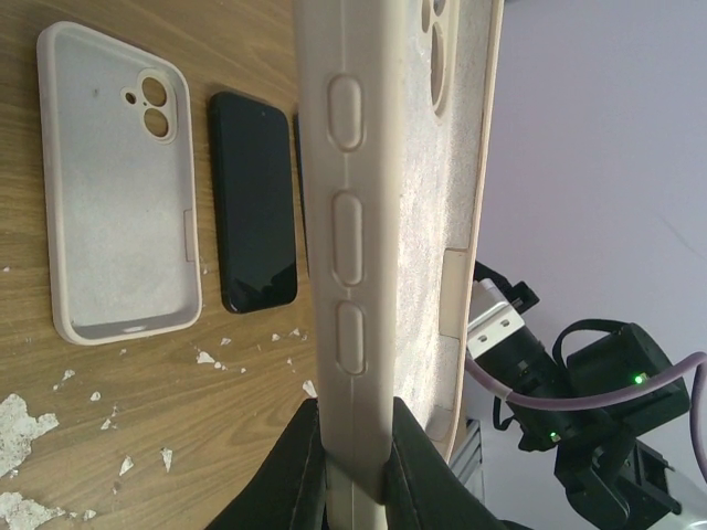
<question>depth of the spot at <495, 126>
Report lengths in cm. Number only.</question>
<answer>72.0</answer>
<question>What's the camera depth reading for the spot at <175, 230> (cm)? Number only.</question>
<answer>24.9</answer>
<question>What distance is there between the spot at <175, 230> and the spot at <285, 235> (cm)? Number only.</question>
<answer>9.4</answer>
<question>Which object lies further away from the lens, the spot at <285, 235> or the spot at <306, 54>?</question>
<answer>spot at <285, 235></answer>
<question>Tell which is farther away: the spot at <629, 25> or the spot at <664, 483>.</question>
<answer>spot at <629, 25></answer>
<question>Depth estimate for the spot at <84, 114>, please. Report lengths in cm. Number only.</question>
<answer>20.7</answer>
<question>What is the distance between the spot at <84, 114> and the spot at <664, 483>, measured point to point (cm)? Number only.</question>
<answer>49.0</answer>
